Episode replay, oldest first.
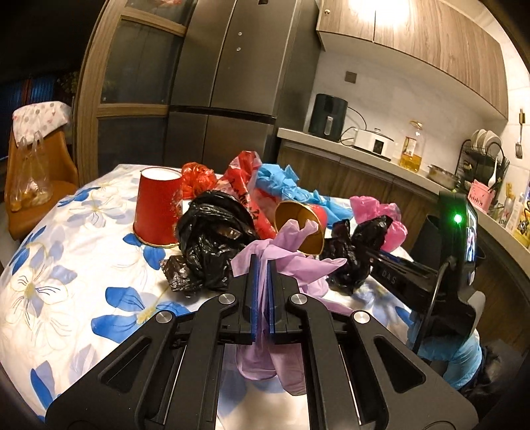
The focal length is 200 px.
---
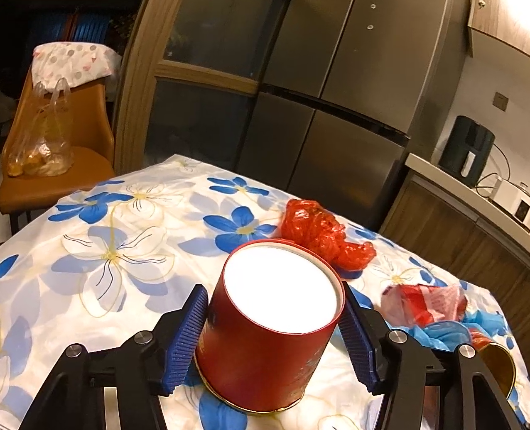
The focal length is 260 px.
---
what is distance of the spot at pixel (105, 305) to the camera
approximately 14.5 centimeters

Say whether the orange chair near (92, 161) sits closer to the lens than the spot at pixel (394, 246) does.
no

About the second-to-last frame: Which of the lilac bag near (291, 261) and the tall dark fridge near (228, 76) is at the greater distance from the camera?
the tall dark fridge

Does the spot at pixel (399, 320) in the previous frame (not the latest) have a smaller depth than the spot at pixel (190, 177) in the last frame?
yes

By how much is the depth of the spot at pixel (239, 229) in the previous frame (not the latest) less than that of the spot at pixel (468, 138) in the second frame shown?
63.8 centimeters

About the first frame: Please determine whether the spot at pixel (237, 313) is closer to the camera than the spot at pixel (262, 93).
yes

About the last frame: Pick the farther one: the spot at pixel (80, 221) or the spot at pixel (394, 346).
the spot at pixel (80, 221)

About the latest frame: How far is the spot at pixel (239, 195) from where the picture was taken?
approximately 38.8 centimeters

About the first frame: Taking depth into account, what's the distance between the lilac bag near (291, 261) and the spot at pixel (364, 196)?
approximately 95.0 centimeters

